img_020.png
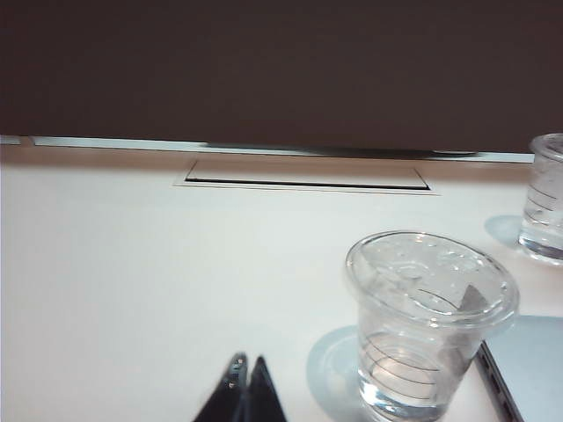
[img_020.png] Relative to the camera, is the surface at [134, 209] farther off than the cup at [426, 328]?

yes

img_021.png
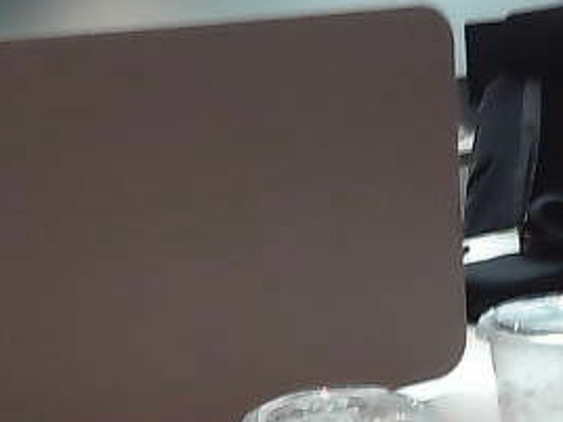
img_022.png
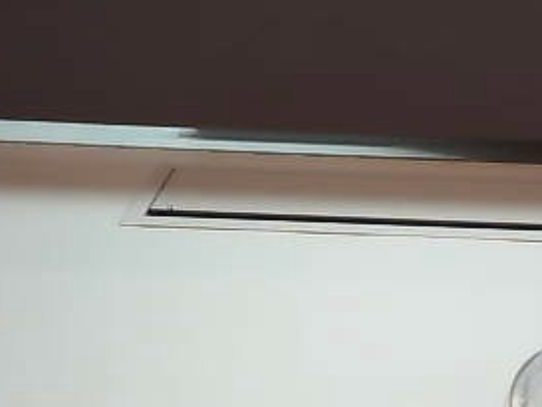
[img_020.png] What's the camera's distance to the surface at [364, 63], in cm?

67.9 cm, roughly.

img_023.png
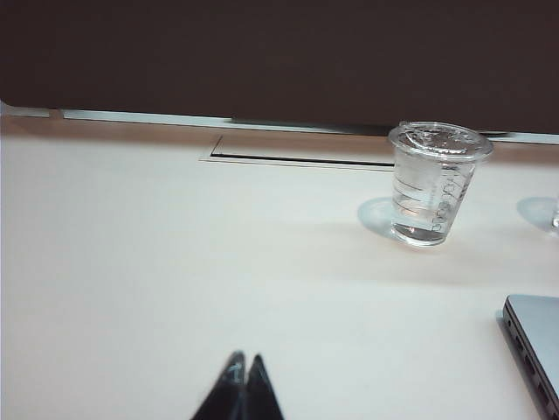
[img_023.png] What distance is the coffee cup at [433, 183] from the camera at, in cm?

The coffee cup at [433, 183] sits about 38.6 cm away.

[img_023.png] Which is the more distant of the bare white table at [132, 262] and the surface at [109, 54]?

The surface at [109, 54] is the more distant one.

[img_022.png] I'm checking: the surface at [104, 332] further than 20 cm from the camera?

yes

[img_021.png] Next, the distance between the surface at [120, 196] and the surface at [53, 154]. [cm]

The distance is about 6.2 cm.

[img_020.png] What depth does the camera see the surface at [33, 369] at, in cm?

Its depth is about 30.7 cm.

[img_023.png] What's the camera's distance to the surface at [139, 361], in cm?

Close to 29.2 cm.

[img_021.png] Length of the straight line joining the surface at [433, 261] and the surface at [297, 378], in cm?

roughly 16.6 cm

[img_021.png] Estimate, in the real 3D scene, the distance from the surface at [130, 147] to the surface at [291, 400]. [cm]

My estimate is 30.2 cm.

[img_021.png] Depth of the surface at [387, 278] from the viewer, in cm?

Estimated at 85.9 cm.

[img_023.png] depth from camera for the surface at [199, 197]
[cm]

Close to 52.2 cm.

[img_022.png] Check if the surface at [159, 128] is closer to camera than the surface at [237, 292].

no

